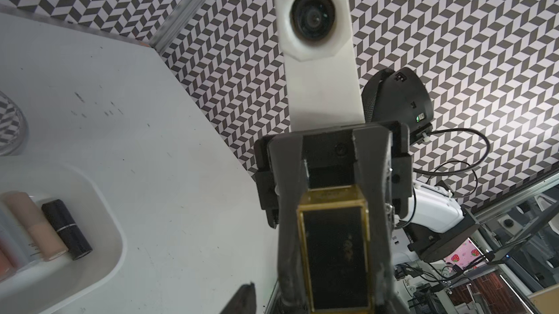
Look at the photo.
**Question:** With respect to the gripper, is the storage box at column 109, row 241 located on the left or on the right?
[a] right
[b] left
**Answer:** b

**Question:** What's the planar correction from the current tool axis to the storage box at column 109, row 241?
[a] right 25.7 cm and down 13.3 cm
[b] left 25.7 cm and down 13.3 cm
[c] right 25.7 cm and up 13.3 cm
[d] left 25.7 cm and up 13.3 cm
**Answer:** b

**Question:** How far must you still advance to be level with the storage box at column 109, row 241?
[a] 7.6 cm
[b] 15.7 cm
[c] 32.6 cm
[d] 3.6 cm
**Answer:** b

